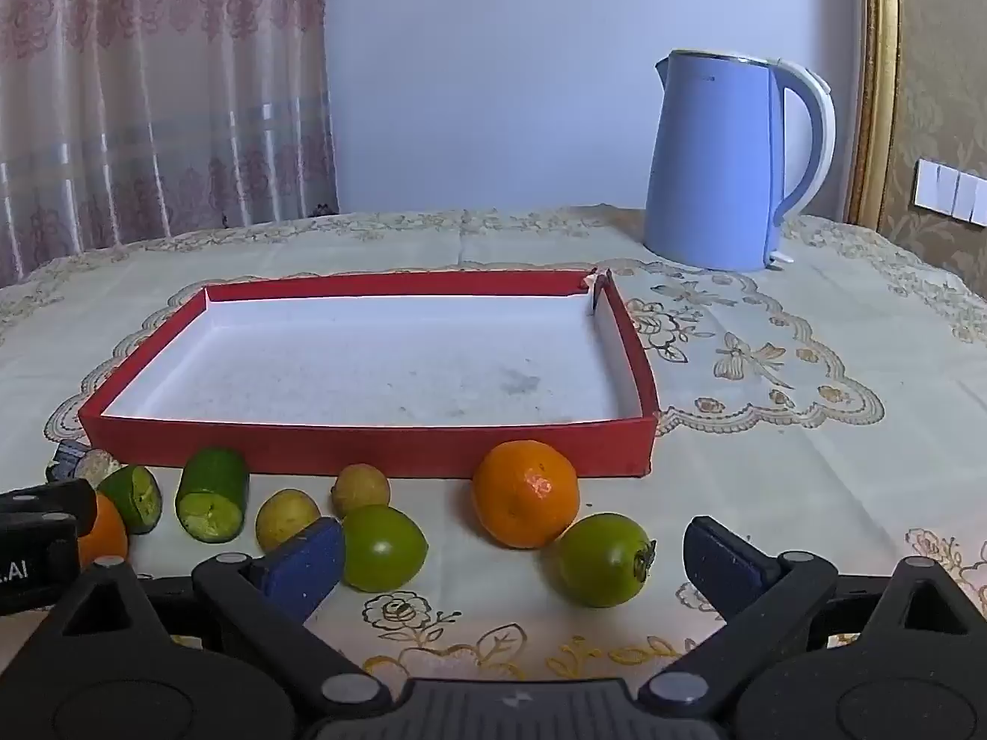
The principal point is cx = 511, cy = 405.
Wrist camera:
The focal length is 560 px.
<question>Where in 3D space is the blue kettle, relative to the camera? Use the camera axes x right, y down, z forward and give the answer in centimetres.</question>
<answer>[20.2, -18.6, 51.5]</answer>
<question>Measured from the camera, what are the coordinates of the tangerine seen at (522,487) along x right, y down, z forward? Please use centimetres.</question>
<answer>[0.2, 3.7, 21.1]</answer>
